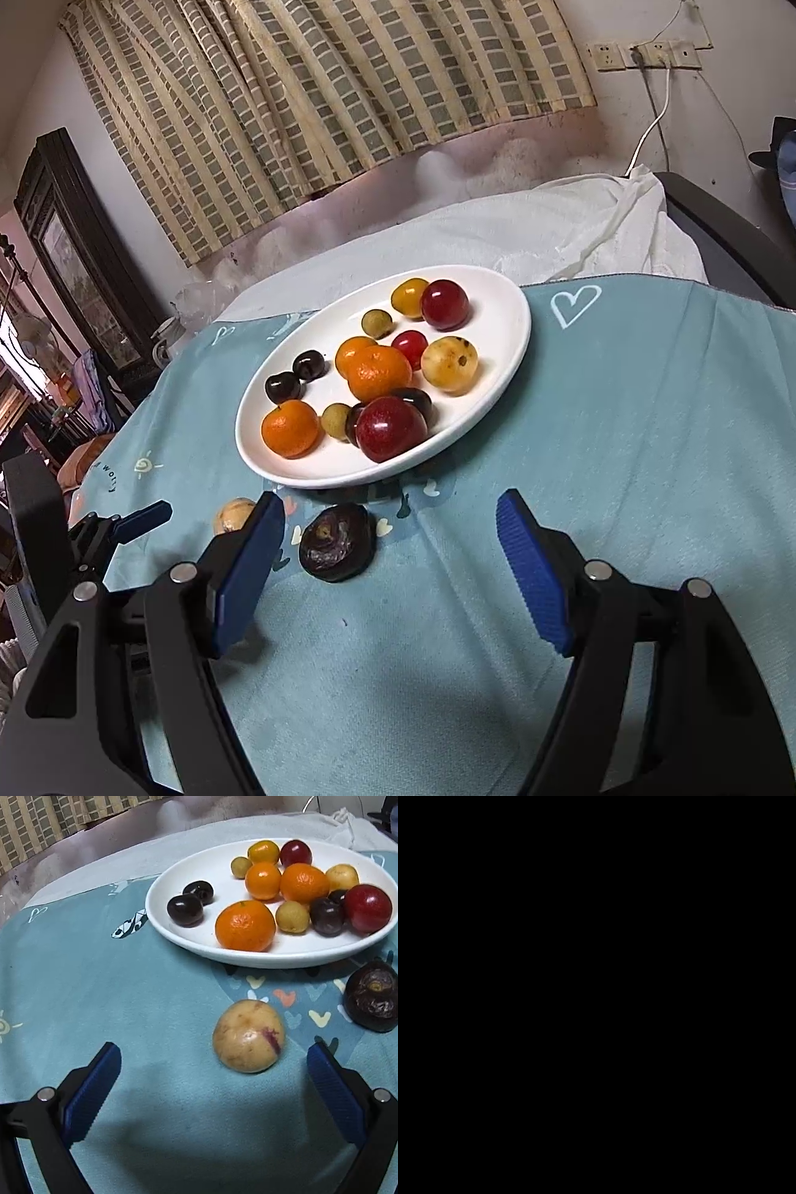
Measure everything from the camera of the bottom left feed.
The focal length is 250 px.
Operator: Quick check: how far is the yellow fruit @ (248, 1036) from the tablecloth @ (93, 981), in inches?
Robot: about 6.2 inches
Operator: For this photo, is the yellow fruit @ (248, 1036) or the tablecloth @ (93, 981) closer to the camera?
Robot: the yellow fruit
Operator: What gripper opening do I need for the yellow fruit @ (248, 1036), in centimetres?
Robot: about 3.7 centimetres
